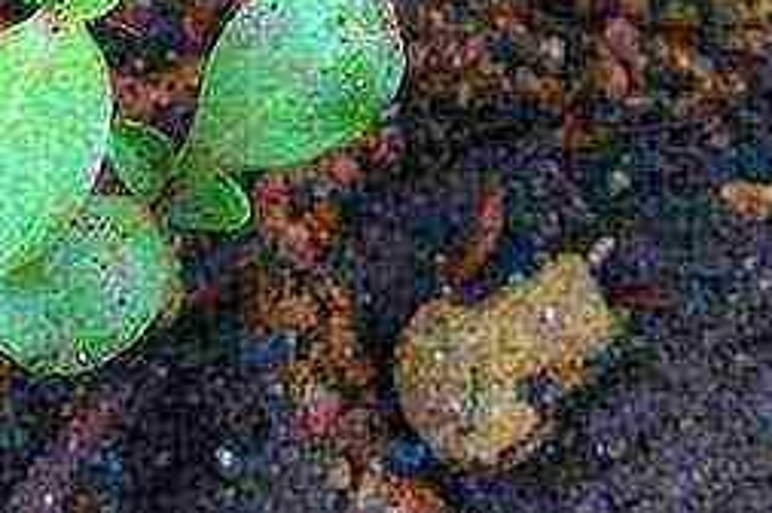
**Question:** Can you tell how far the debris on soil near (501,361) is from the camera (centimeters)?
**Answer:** I'd say 15.6 cm.

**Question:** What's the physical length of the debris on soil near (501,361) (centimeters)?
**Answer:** I'd guess 1.1 cm.

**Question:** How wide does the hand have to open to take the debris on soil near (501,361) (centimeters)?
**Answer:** My estimate is 0.8 cm.

